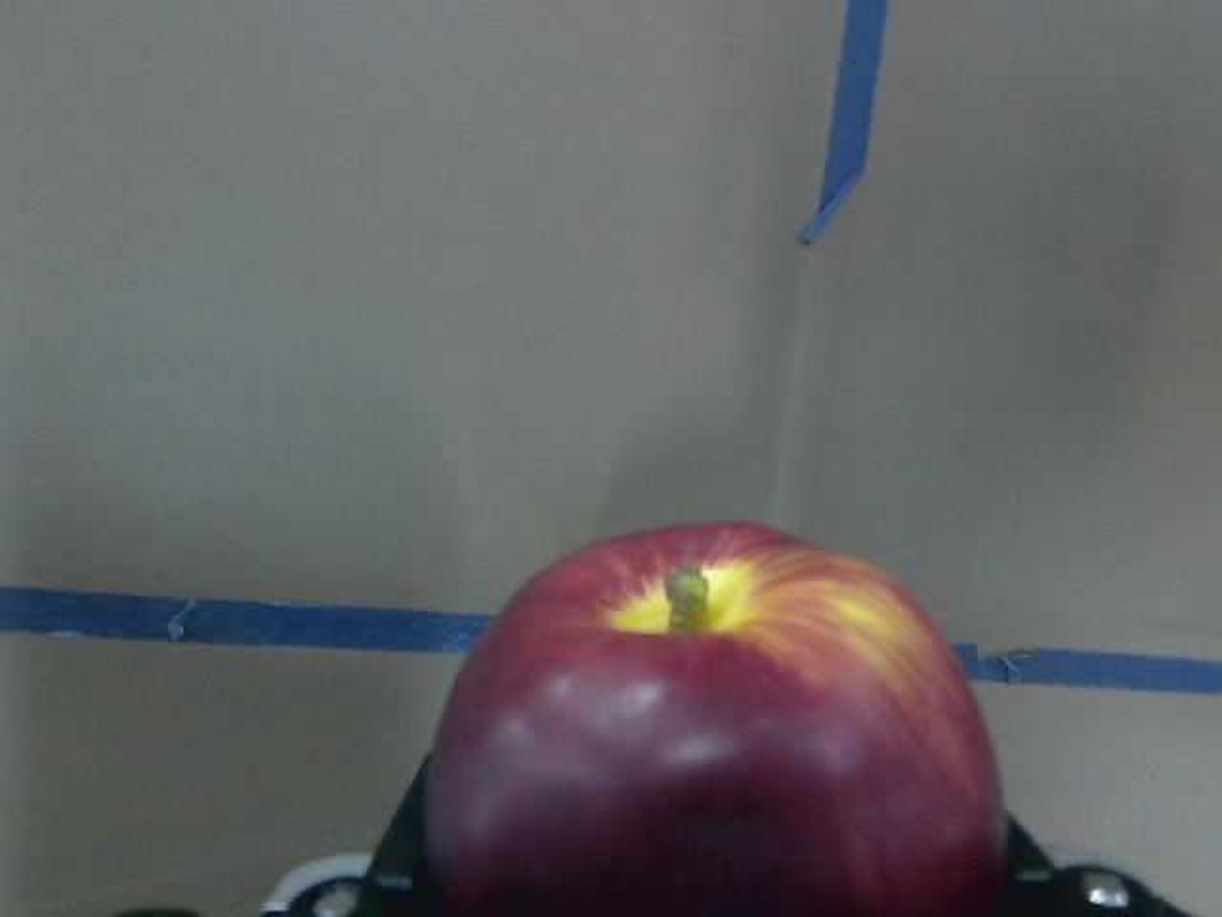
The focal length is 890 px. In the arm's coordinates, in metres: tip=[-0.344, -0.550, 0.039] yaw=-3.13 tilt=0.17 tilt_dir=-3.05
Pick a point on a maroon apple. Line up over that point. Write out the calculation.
Maroon apple: pixel (707, 717)
Spot straight below the gripper: (684, 779)
Gap right in the image: about -0.004 m
Gap up in the image: about 0.025 m
Image right, in the arm's axes = (cos(yaw), sin(yaw)) = (cos(-3.13), sin(-3.13)) = (-1.000, -0.012)
Image up, in the arm's axes = (-sin(yaw), cos(yaw)) = (0.012, -1.000)
Move = gap right * image right + gap up * image up = -0.004 * (-1.000, -0.012) + 0.025 * (0.012, -1.000) = (0.004, -0.025) m
Target = tip + move = (-0.344, -0.550) + (0.004, -0.025) = (-0.340, -0.575) m
Distance to move = sqrt(0.004^2 + (-0.025)^2) = 0.025 m
Lined up before moving (within 0.02 m)? 0.025 >= 0.02, so no
